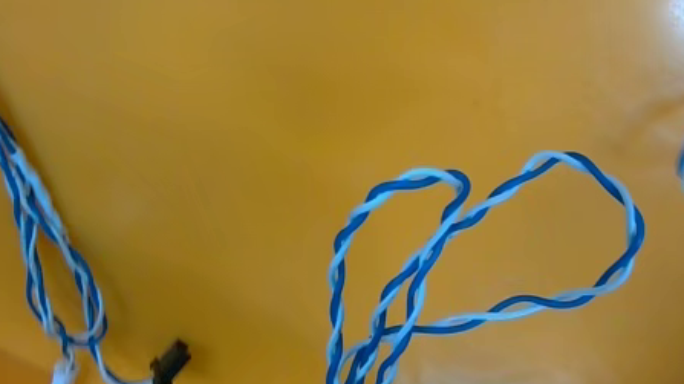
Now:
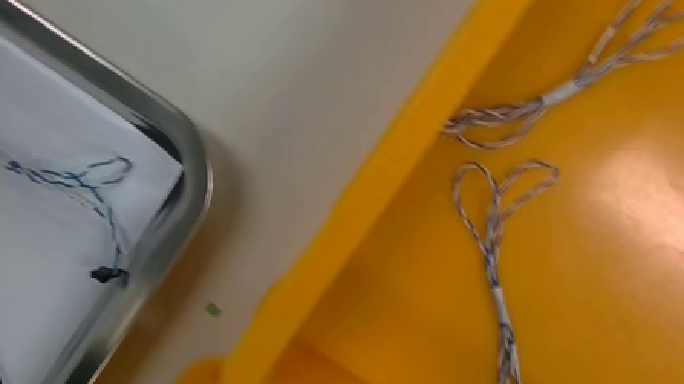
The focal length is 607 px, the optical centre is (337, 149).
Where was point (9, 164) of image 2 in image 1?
out of view
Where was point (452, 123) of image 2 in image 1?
out of view
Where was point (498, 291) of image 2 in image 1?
out of view
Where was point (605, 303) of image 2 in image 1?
[210, 41]
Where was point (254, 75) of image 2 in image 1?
out of view
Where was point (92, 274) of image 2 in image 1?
out of view
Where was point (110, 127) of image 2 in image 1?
out of view
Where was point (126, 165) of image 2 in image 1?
out of view
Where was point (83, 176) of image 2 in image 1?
out of view
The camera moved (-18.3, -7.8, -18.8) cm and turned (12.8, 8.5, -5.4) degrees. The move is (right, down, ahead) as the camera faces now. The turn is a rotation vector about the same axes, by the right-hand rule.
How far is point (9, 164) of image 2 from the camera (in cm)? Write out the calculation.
Same point in image 1: out of view, so can't triangulate
Estimated depth ~ 29.1 cm
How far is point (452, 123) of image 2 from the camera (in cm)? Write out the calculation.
Same point in image 1: out of view, so can't triangulate
Estimated depth ~ 29.5 cm
